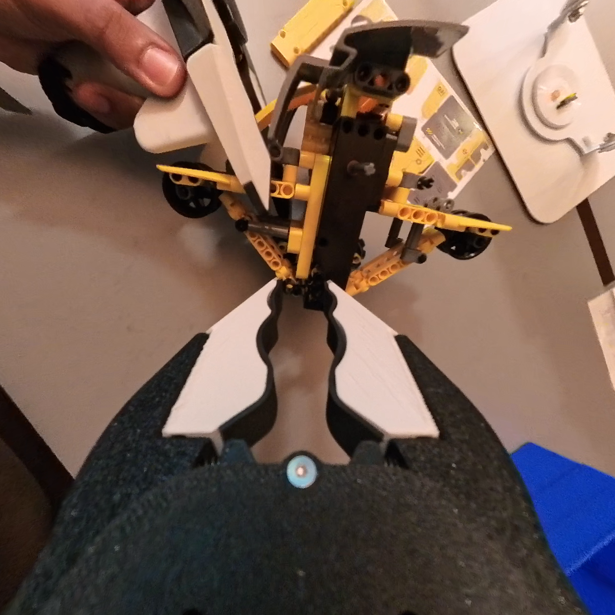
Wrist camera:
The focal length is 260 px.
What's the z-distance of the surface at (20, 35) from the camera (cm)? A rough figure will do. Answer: 13 centimetres
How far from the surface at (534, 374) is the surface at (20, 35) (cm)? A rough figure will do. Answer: 49 centimetres
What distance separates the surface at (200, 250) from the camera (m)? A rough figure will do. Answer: 0.23 metres
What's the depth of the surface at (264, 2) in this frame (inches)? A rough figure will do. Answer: 9 inches
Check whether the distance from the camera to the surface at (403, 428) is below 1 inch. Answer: No
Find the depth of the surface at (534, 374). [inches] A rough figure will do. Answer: 12 inches
